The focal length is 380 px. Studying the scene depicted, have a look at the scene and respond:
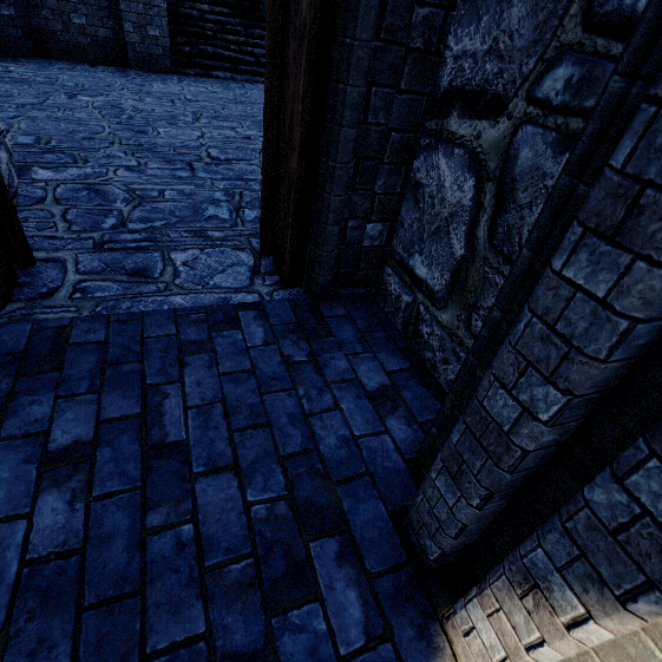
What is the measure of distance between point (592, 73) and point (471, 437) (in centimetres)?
127

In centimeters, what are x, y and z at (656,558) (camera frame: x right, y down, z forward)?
(57, 40, 66)

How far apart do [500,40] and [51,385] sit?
255 cm

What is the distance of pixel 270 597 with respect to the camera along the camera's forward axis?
4.19ft

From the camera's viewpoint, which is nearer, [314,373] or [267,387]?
[267,387]

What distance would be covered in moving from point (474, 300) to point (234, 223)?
94.8 inches

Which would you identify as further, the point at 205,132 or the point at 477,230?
the point at 205,132

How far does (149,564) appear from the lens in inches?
51.0

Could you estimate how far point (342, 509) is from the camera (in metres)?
1.56

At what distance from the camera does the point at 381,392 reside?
2.11 m

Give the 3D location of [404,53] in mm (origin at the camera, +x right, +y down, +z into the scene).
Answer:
(382, -1453, 2006)

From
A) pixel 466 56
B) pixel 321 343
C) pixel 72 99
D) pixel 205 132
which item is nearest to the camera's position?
pixel 466 56

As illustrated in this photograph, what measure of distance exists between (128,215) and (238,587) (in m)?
3.13

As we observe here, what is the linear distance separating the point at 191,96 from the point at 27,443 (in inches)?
332

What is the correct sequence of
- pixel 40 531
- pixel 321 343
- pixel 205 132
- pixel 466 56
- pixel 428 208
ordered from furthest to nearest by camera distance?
pixel 205 132
pixel 321 343
pixel 428 208
pixel 466 56
pixel 40 531

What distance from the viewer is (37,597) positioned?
1176 millimetres

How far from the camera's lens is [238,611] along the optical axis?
1.23 meters

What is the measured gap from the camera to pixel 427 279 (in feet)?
7.33

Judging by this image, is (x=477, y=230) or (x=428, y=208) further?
(x=428, y=208)

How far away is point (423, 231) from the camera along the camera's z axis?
2.23 m

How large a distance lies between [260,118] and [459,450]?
7589 millimetres

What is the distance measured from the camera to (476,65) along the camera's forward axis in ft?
5.70

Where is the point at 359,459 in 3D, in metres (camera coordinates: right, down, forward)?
(0.13, 0.60, 1.75)
